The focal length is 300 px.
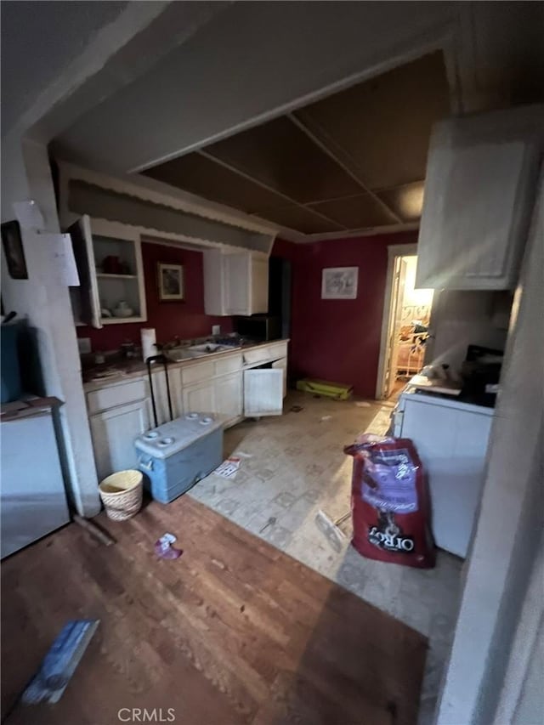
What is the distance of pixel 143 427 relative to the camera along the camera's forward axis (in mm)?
2174

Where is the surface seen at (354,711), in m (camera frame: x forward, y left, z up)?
(1.03, -0.29, -1.21)

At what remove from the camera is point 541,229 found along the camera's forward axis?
58 cm

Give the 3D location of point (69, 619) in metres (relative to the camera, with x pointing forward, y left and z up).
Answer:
(1.31, 0.89, -1.13)

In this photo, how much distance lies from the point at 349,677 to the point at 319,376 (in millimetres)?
3534

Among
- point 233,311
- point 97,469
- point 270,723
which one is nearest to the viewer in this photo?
point 270,723

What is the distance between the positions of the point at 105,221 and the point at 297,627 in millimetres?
2574

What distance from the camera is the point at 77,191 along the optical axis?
79.8 inches

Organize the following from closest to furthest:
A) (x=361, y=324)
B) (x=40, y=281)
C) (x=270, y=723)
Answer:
1. (x=270, y=723)
2. (x=40, y=281)
3. (x=361, y=324)

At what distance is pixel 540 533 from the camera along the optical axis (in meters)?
0.45

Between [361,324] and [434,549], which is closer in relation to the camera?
[434,549]

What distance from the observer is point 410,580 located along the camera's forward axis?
1.49m

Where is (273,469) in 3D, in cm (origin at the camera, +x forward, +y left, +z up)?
(240, -1, -87)

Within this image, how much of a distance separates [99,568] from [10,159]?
2097mm

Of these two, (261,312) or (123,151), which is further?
(261,312)

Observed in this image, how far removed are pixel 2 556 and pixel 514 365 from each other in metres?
2.38

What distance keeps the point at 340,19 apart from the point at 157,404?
220 cm

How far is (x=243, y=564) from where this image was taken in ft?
5.17

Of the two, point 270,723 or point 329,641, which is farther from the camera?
point 329,641

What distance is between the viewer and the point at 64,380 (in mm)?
1641

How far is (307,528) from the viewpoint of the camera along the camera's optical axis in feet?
5.98

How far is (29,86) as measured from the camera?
117 centimetres

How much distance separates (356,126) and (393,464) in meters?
1.65
